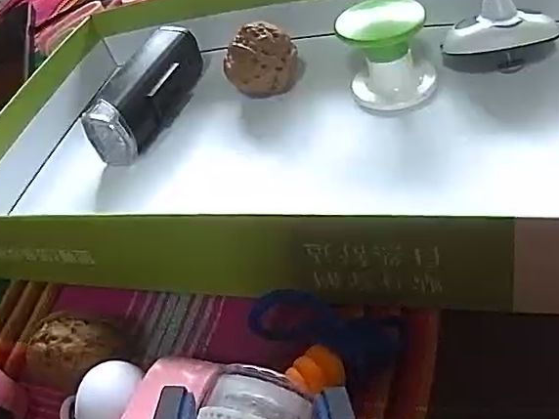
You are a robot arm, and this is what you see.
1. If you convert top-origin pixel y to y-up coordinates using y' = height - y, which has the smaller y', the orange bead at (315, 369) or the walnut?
the orange bead
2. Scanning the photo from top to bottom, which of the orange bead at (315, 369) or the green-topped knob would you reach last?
the orange bead
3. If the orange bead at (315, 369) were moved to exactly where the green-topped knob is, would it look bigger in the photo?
no
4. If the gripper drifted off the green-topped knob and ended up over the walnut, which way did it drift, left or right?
left
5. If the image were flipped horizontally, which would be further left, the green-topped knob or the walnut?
the green-topped knob
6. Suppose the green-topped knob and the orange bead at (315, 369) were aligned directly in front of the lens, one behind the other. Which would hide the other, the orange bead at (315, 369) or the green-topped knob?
the orange bead
